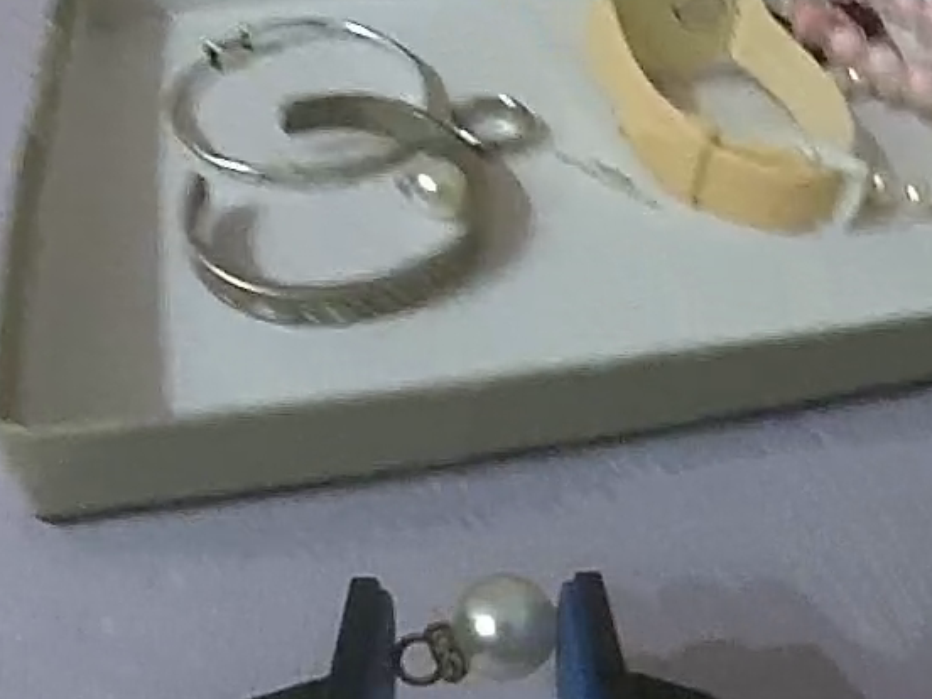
depth check: the yellow watch near column 672, row 14 vs the tray near column 608, row 318, which is farther
Answer in a sentence.
The yellow watch lies farther out.
Grasp planning: width of the pearl near column 503, row 623? Answer in a sentence.
That'd be about 1.2 cm.
